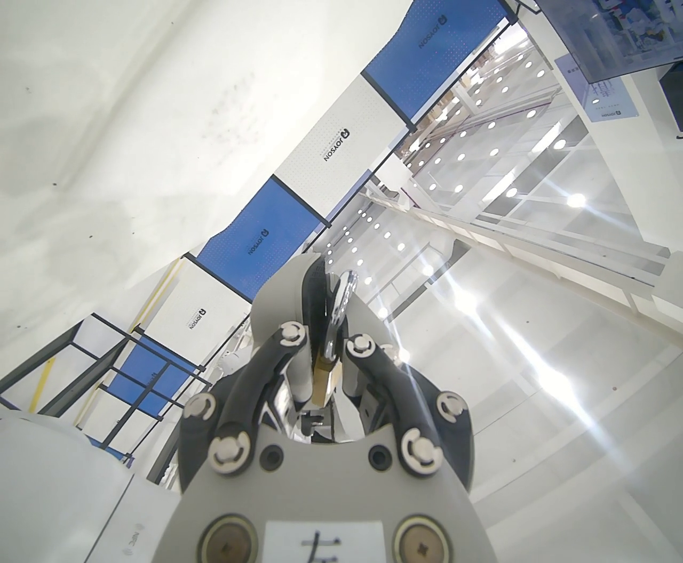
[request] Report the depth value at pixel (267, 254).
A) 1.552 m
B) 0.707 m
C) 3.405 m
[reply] C
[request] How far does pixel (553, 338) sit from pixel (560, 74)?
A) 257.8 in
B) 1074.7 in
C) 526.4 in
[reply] A
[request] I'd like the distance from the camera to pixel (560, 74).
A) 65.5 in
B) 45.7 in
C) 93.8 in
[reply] C
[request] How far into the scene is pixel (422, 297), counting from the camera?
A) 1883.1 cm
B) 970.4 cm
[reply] B
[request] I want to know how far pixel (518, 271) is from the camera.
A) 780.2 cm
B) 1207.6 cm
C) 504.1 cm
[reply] A
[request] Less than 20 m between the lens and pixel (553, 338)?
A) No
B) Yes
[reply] B
